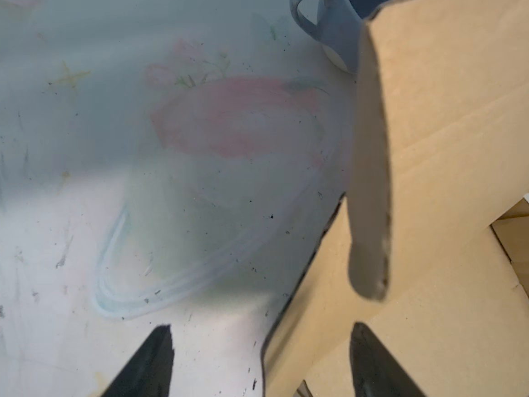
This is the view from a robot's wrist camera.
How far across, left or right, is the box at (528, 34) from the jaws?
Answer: 78 mm right
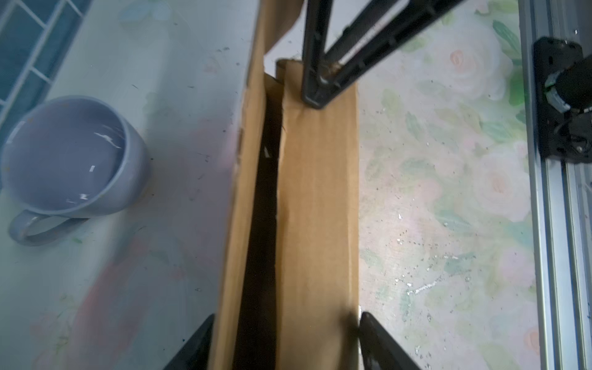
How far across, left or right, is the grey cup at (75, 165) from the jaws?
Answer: 241 mm left
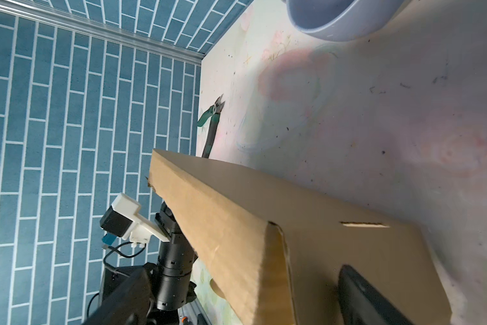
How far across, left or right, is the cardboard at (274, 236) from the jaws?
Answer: 15 mm right
